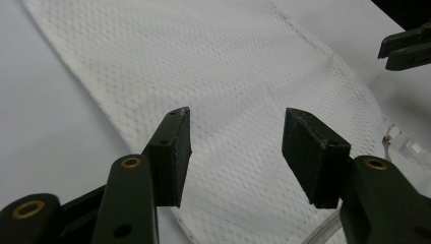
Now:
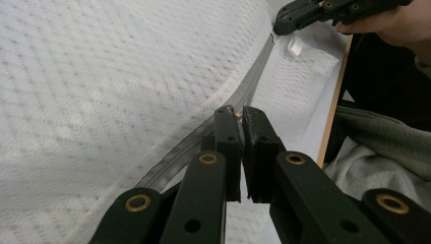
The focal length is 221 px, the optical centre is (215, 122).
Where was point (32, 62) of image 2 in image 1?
[249, 153]
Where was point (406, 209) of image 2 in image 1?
on the gripper
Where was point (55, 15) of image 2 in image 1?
[258, 126]
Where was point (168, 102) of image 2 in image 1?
hidden
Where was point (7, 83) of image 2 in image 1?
[240, 164]
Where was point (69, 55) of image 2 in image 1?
[264, 150]
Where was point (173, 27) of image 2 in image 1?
hidden
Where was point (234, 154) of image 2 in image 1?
on the gripper
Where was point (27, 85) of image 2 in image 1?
[248, 166]
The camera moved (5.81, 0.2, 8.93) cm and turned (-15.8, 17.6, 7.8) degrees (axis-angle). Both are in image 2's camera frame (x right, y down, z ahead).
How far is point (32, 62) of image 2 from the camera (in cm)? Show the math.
Match in image 1: (249, 153)
Lens distortion: small
Without the rotation = (249, 153) rotated by (15.8, -17.6, -7.8) degrees = (180, 91)
Shift in x = 180 − 32 = 148 px
Pixels from centre = 180 − 215 = -35 px
Depth = (focal length × move right − pixels from centre × move ahead) ÷ shift = (221 × 5.81 − (-35) × 8.93) ÷ 148 = (1284.01 − (-312.55)) ÷ 148 = 1596.56 ÷ 148 = 10.8 cm
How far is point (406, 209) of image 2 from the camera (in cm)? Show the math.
Match in image 1: it moves with the camera, so can't triangulate
Depth by eye ≈ 5.4 cm
